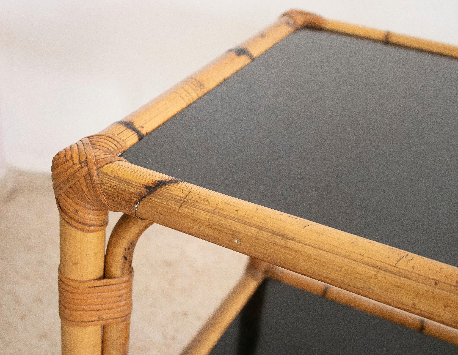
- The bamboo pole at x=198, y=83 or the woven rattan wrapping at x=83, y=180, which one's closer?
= woven rattan wrapping
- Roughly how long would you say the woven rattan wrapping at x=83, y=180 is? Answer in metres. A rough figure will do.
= 0.07
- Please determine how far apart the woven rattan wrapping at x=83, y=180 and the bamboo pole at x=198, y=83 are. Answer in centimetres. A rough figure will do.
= 20
